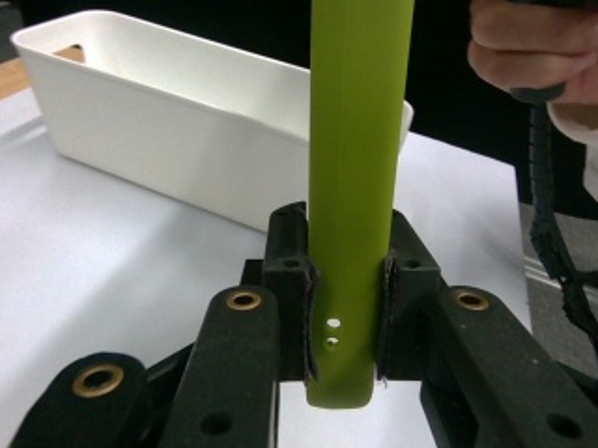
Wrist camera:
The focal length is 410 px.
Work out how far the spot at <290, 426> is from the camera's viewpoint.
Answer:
About 8.3 inches.
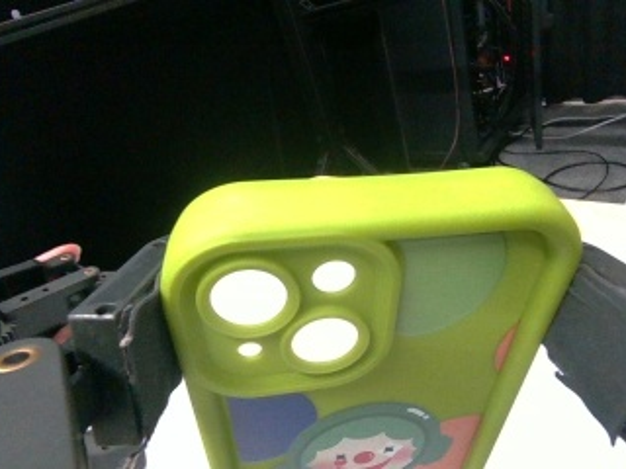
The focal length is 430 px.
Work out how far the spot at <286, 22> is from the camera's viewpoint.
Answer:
About 55.1 inches.
